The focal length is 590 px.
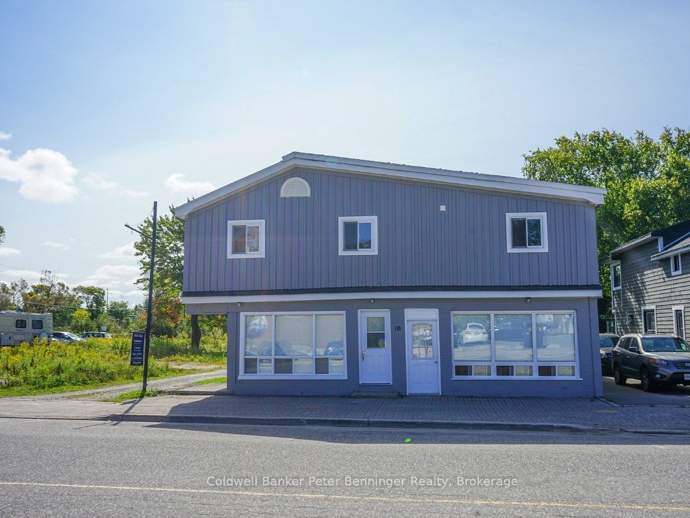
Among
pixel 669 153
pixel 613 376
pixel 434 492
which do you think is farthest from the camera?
pixel 669 153

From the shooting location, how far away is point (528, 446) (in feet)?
32.5

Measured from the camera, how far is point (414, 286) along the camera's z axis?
16.7m

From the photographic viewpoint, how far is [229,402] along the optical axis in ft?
52.4

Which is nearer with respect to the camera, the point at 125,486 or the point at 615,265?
the point at 125,486

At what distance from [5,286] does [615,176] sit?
243 ft

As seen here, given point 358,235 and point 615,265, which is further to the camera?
point 615,265

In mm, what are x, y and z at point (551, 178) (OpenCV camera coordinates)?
(16310, -6379, 45880)

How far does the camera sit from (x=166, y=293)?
4823cm

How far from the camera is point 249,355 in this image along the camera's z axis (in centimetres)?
1772

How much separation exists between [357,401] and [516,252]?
6.12 meters

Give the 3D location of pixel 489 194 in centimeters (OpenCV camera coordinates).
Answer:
(420, -187, 1693)

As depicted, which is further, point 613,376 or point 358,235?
point 613,376

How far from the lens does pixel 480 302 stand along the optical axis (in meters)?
16.6

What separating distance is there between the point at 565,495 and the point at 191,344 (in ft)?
129

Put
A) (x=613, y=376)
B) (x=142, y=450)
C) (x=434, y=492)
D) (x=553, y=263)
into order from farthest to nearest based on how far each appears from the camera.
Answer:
1. (x=613, y=376)
2. (x=553, y=263)
3. (x=142, y=450)
4. (x=434, y=492)

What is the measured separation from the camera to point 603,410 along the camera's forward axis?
45.1ft

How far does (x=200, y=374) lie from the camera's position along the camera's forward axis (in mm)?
25761

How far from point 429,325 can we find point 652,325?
626 inches

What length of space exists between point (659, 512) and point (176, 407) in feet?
39.0

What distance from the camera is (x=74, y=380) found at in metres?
20.9

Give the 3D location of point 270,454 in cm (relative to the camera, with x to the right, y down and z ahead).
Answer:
(-117, 311, 936)

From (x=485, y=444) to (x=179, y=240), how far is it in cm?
4000
